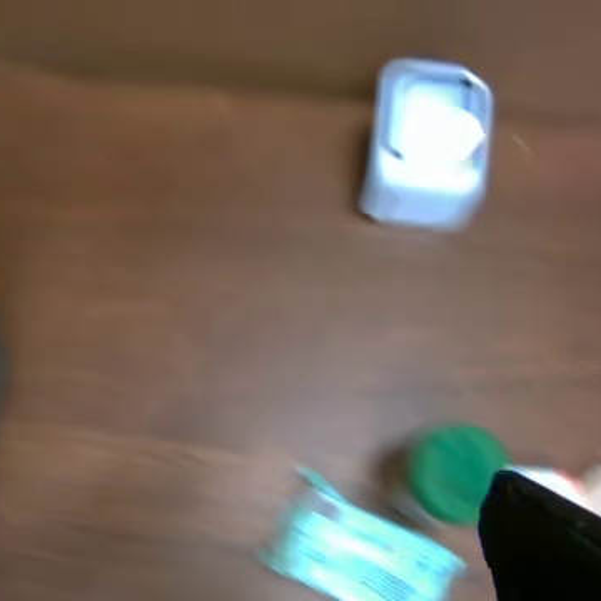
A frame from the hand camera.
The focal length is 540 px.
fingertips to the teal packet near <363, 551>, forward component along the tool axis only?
approx. 8.6 inches
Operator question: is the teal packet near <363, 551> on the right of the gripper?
yes
